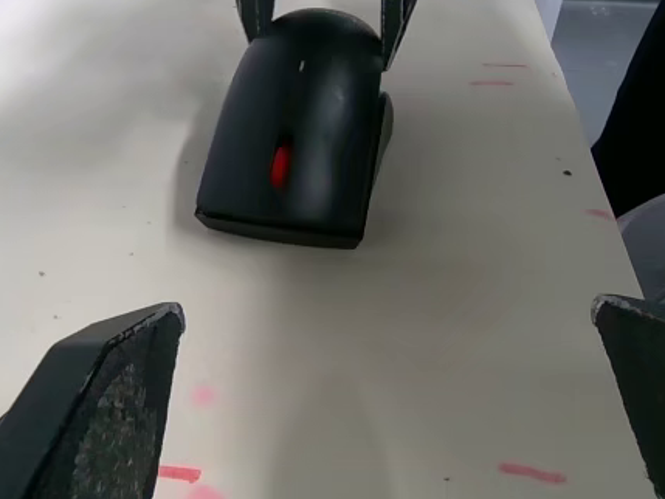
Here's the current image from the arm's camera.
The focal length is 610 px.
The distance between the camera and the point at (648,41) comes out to 54.9 cm.
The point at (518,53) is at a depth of 31.6 cm.
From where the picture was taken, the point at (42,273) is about 19.7 cm away.
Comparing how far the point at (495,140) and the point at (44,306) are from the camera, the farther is the point at (495,140).
